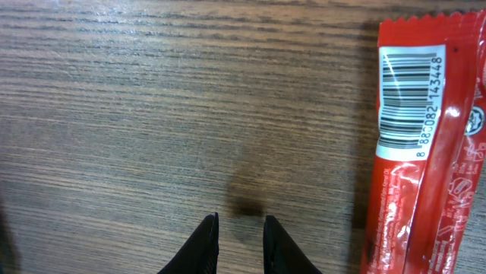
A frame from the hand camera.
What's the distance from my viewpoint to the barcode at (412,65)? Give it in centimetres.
Roughly 6.7 cm
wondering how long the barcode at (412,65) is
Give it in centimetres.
Roughly 3.2 cm
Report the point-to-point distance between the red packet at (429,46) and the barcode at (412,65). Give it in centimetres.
Roughly 0.6 cm
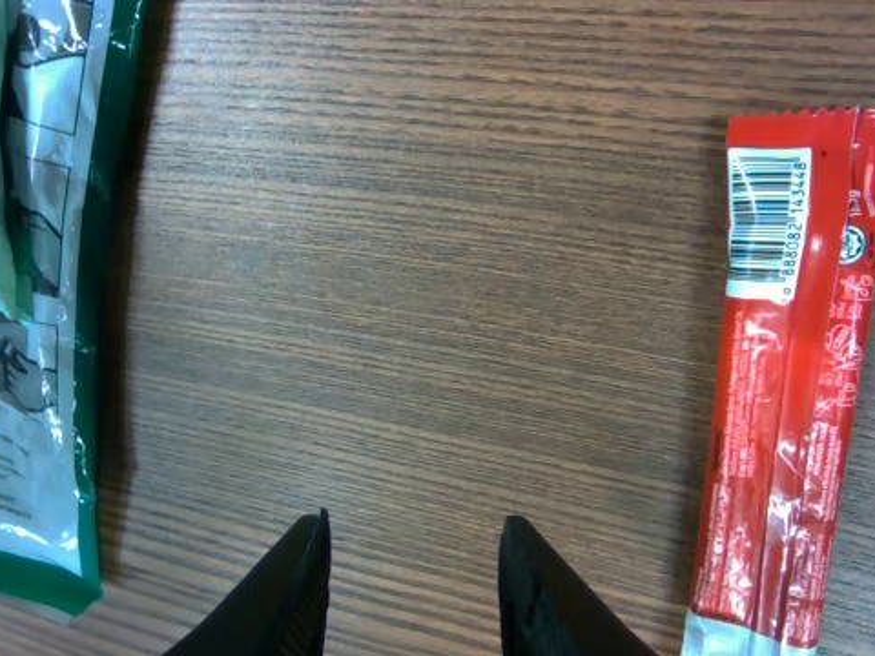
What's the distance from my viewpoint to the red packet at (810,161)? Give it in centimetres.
Roughly 12.2 cm
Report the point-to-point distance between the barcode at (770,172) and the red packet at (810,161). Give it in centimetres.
Roughly 0.8 cm
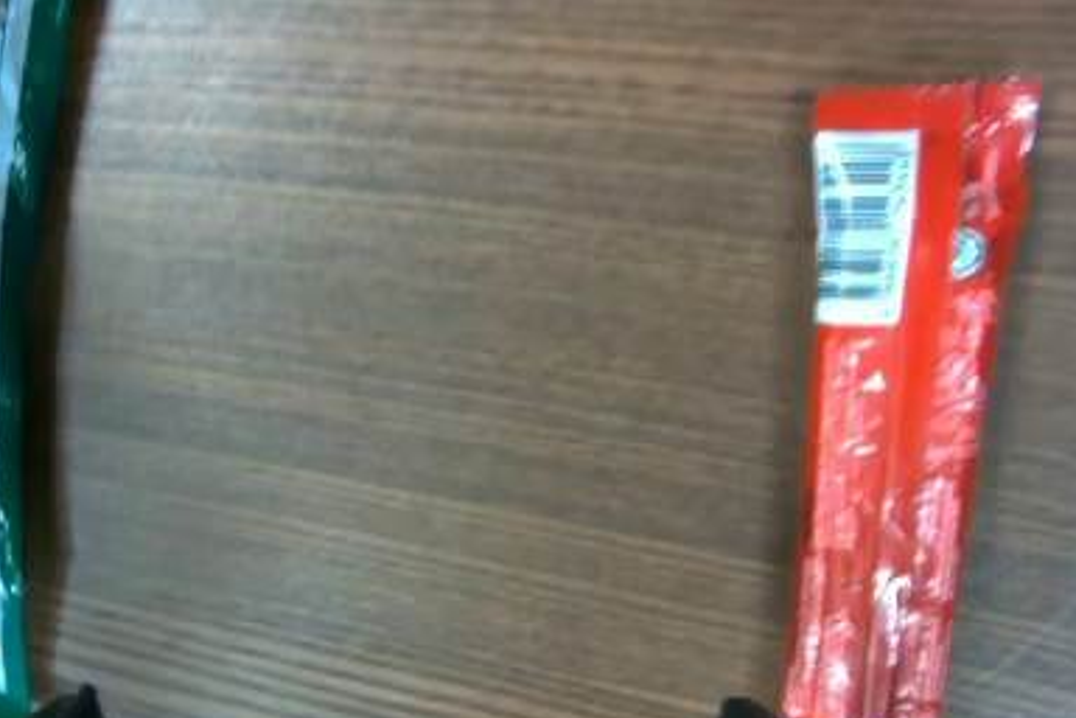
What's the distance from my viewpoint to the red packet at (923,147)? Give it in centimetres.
Roughly 15.0 cm
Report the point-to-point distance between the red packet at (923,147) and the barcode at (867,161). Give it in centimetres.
Roughly 0.8 cm
